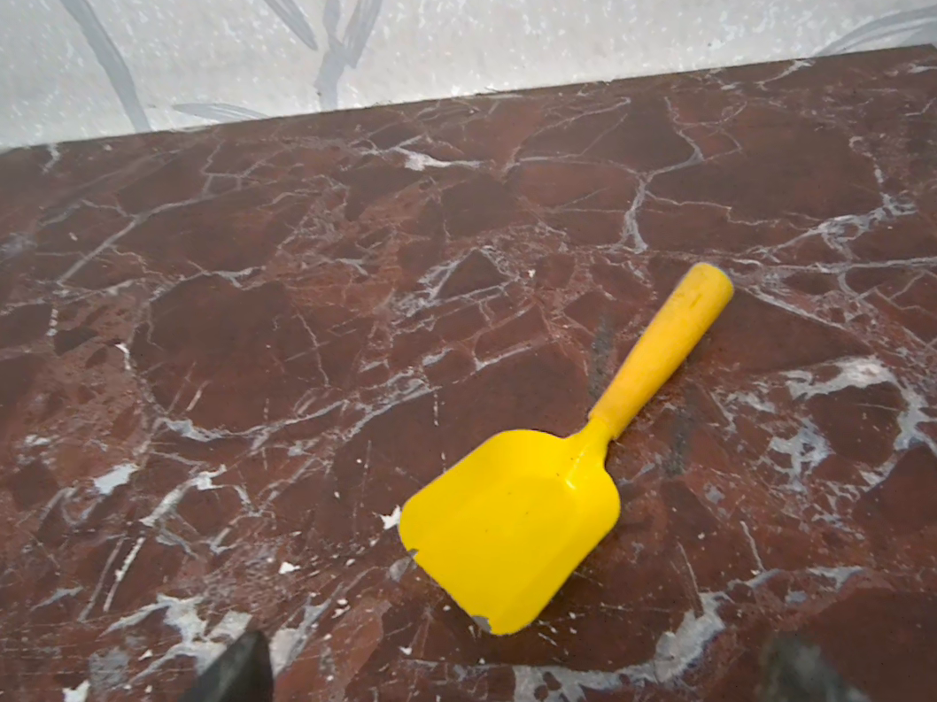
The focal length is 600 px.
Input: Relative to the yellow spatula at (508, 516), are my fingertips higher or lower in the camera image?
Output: lower
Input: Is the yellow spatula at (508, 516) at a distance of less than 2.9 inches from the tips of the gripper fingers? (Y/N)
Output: N
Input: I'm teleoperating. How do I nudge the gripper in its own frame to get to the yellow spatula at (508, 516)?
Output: 0.1 inches to the right, 3.9 inches down and 5.2 inches forward
